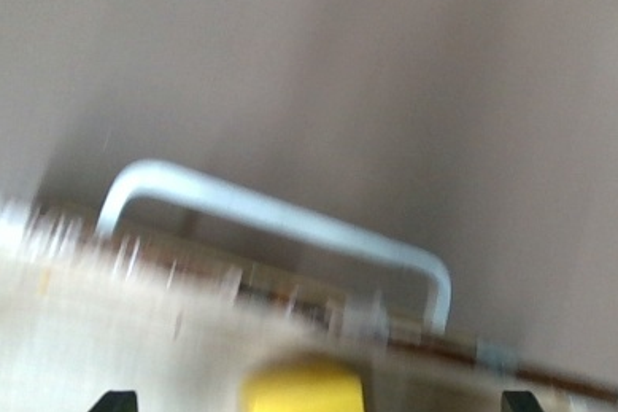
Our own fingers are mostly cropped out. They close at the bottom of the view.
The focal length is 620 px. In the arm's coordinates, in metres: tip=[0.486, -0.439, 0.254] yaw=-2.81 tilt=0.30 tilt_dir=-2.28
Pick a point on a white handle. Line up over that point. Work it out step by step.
White handle: pixel (175, 183)
Spot straight below the gripper: (262, 318)
Error right in the image: about -0.046 m
Error up in the image: about 0.073 m
Image right, in the arm's axes = (cos(yaw), sin(yaw)) = (cos(-2.81), sin(-2.81)) = (-0.946, -0.326)
Image up, in the arm's axes = (-sin(yaw), cos(yaw)) = (0.326, -0.946)
Move = error right * image right + error up * image up = -0.046 * (-0.946, -0.326) + 0.073 * (0.326, -0.946) = (0.067, -0.054) m
Target = tip + move = (0.486, -0.439) + (0.067, -0.054) = (0.553, -0.493) m
Distance to move = sqrt(0.067^2 + (-0.054)^2) = 0.086 m
Lined up before moving (within 0.02 m)? 0.086 >= 0.02, so no
